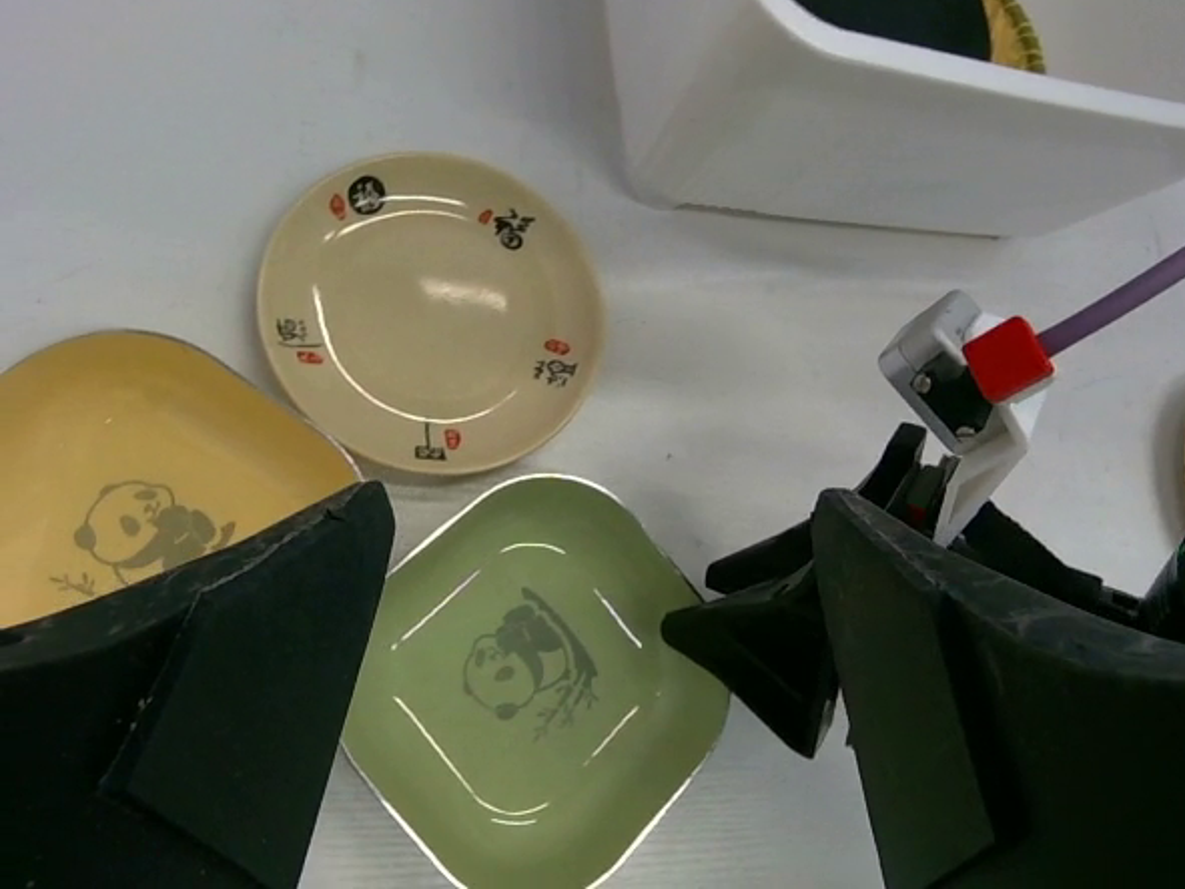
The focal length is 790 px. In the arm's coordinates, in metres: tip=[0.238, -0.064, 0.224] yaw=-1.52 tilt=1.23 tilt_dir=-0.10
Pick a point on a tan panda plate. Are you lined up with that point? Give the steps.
Tan panda plate: pixel (149, 458)
Going straight down, the gripper lands at: (429, 592)
Error right in the picture ≈ -0.110 m
Error up in the picture ≈ 0.047 m
Picture right, in the arm's axes = (cos(yaw), sin(yaw)) = (cos(-1.52), sin(-1.52)) = (0.051, -0.999)
Picture up, in the arm's axes = (-sin(yaw), cos(yaw)) = (0.999, 0.051)
Move = error right * picture right + error up * picture up = -0.110 * (0.051, -0.999) + 0.047 * (0.999, 0.051) = (0.041, 0.112) m
New position = tip + move = (0.238, -0.064) + (0.041, 0.112) = (0.279, 0.048) m
Distance to move = sqrt(0.041^2 + 0.112^2) = 0.119 m
Lined up (within 0.02 m)? 0.119 >= 0.02, so no
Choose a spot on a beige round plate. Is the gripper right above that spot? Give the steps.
Beige round plate: pixel (430, 298)
Going straight down, the gripper lands at: (429, 592)
Error right in the picture ≈ -0.010 m
Error up in the picture ≈ 0.132 m
Picture right, in the arm's axes = (cos(yaw), sin(yaw)) = (cos(-1.52), sin(-1.52)) = (0.051, -0.999)
Picture up, in the arm's axes = (-sin(yaw), cos(yaw)) = (0.999, 0.051)
Move = error right * picture right + error up * picture up = -0.010 * (0.051, -0.999) + 0.132 * (0.999, 0.051) = (0.131, 0.017) m
New position = tip + move = (0.238, -0.064) + (0.131, 0.017) = (0.369, -0.047) m
Distance to move = sqrt(0.131^2 + 0.017^2) = 0.132 m
Lined up (within 0.02 m)? 0.132 >= 0.02, so no
